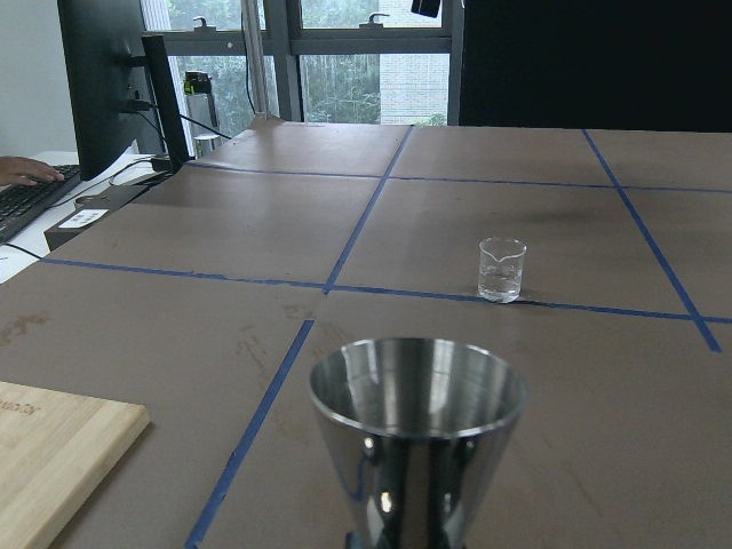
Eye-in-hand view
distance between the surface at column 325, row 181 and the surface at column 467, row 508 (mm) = 781
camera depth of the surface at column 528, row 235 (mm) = 738
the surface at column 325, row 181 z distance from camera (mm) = 956
